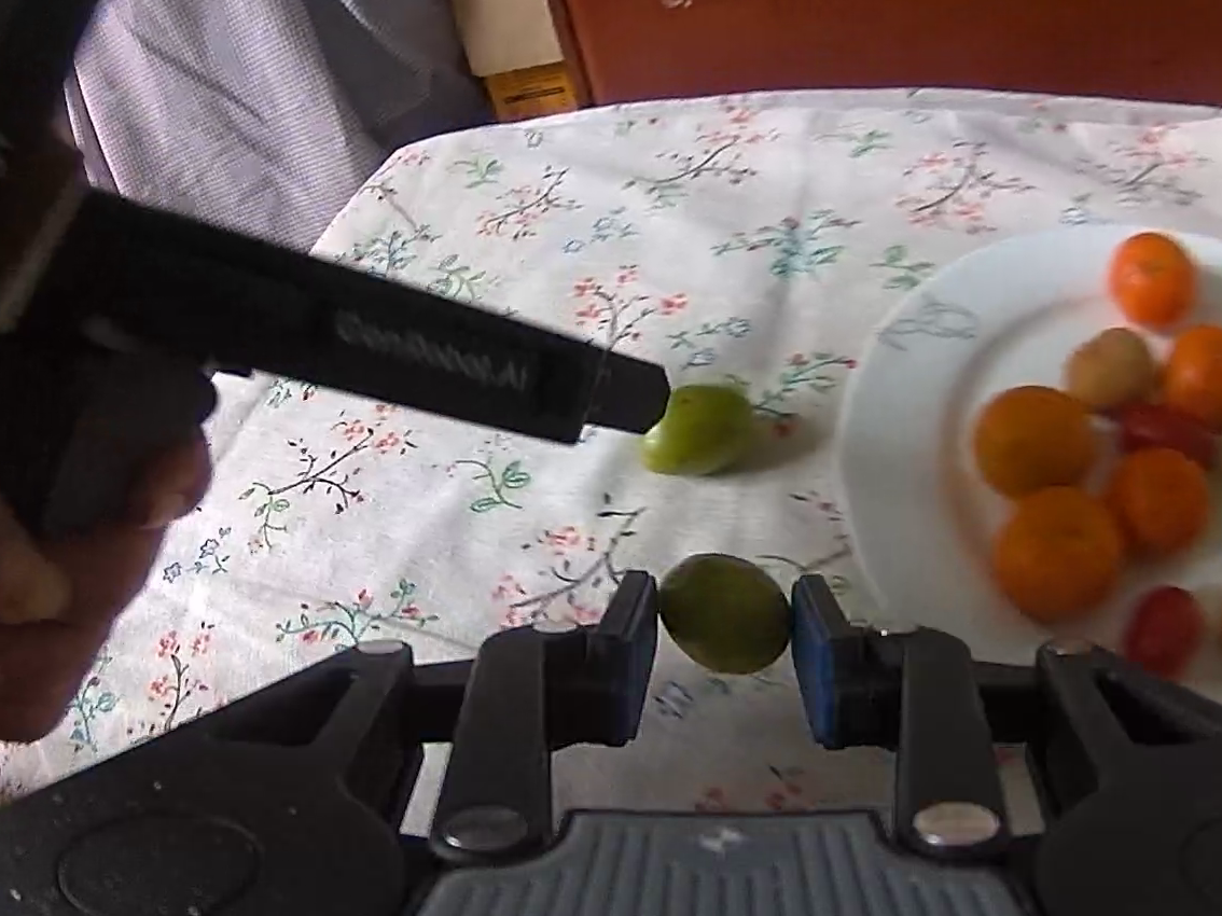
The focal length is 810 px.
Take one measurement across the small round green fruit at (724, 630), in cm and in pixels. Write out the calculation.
True span ≈ 2.3 cm
Edges: (724, 554), (724, 675)
Span in pixels = 675 - 554 = 121 px
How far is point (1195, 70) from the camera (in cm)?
30.5
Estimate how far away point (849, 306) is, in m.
0.287
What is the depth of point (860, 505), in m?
0.210
